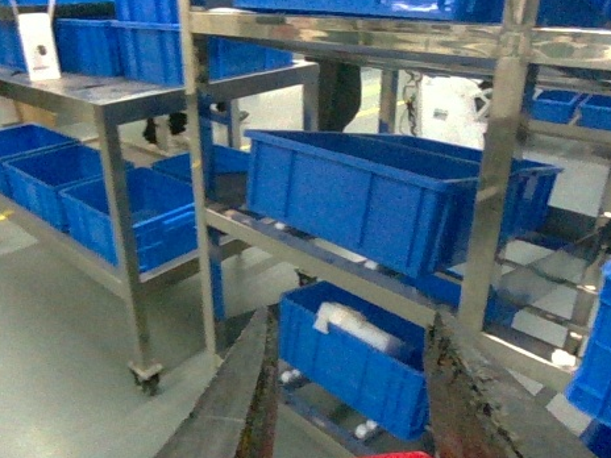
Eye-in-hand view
**In the actual world, the spot at pixel <69, 83> is how far from the shelf at <510, 146> (cm)?**
131.2 cm

**Work out how far the spot at pixel <224, 431> is from the camera's viewpoint. Measure in cm.**
6.8 cm

**Quick one: depth of the shelf at <510, 146> (cm)?**
67.6 cm

**Could you estimate how far the spot at pixel <561, 453> is from the camera (cm)?**
6.7 cm

**Estimate depth: the spot at pixel <235, 408>. Measure in cm.**
7.2 cm

**How far is the spot at pixel <339, 196> from the spot at pixel <267, 65> (cm)?**
83.7 cm

**Which lies at a shorter distance from the camera: the spot at pixel <291, 150> or the spot at pixel <69, 83>?**
the spot at pixel <291, 150>

